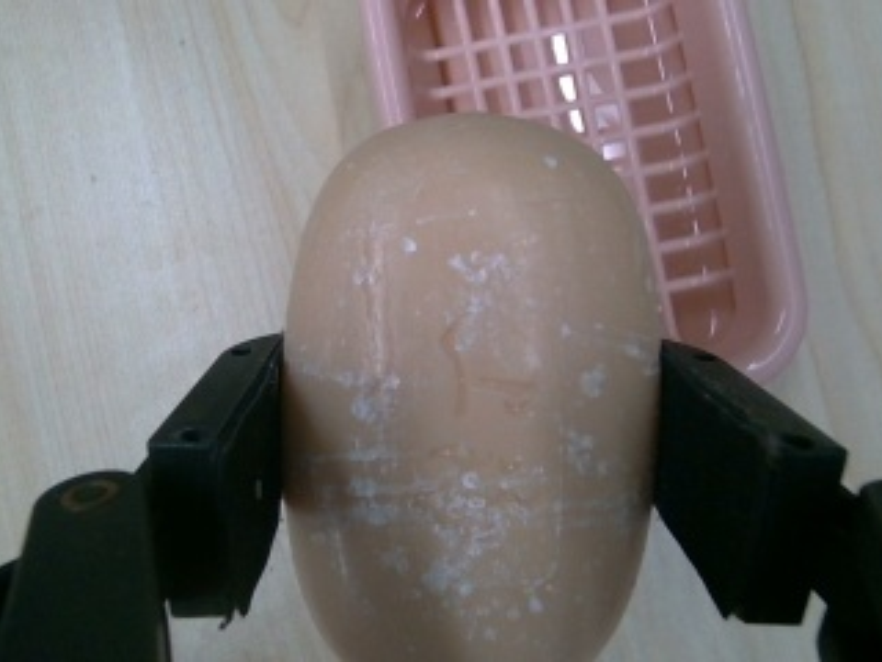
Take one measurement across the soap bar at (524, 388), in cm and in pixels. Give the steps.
Actual span ≈ 5.1 cm
Edges: (285, 388), (657, 388)
Span in pixels = 657 − 285 = 372 px
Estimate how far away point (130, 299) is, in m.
0.168
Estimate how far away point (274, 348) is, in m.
0.089
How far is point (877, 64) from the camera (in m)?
0.165
